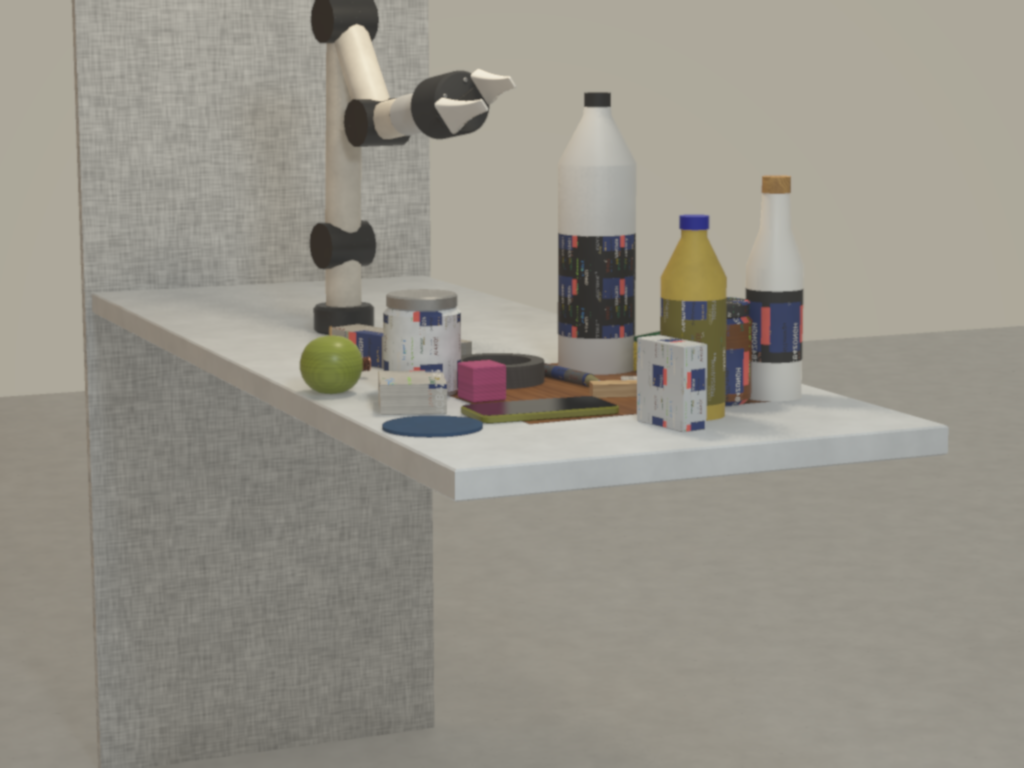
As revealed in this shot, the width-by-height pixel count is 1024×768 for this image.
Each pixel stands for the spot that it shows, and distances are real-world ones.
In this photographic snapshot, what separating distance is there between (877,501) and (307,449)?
2.160m

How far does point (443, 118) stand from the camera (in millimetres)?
2510

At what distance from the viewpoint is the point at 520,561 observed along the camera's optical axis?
4.623m

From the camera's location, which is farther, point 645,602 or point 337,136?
point 645,602

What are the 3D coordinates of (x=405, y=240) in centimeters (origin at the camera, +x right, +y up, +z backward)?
(-16.4, 22.1, -339.7)

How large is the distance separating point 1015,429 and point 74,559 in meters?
2.734

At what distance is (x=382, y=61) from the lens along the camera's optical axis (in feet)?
10.954

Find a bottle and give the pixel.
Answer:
(697, 303)

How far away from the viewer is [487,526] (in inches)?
194.57

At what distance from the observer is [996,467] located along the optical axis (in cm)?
557.6

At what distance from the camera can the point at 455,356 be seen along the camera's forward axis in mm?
2321

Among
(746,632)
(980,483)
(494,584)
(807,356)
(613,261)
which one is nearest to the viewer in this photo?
(613,261)

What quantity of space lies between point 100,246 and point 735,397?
4.197ft

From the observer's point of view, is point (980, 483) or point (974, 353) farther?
point (974, 353)

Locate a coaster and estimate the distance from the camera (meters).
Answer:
(432, 426), 2.133 meters

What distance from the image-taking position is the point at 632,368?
249.0 cm

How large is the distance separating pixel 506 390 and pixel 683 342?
289 millimetres

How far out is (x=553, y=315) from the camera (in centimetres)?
295.6

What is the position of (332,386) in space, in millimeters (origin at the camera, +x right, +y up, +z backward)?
(-188, -3, -2316)
